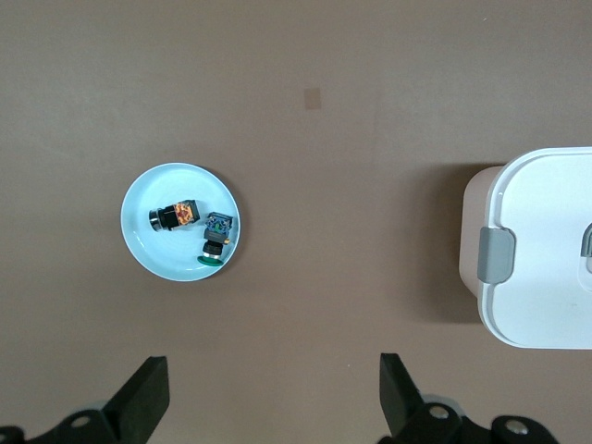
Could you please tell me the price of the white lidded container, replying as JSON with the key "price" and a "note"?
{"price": null, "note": "I'm sorry, the price can't be told from the photo."}
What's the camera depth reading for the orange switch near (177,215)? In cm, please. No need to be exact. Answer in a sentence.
The camera is 53 cm from the orange switch near (177,215).
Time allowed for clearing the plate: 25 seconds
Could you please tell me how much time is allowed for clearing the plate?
25 seconds
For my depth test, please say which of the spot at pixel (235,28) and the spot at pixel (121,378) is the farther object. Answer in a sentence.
The spot at pixel (121,378) is more distant.
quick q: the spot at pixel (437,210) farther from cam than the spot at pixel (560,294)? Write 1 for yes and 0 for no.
1
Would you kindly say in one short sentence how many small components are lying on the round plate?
There are two small components on the plate.
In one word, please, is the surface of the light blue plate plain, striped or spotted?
Plain
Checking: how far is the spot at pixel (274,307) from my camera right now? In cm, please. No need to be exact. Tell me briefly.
Around 59 cm.
